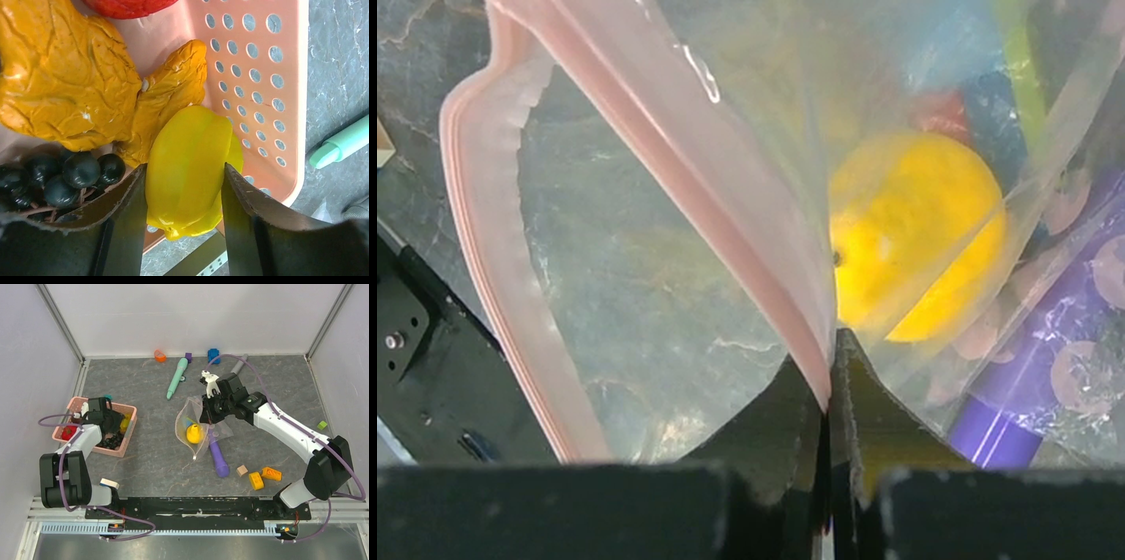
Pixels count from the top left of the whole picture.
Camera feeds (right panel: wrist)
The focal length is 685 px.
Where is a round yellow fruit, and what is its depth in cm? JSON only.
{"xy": [911, 231], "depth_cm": 26.0}
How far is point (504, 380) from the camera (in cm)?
41.3
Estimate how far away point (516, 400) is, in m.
0.411
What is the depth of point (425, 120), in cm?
41.1
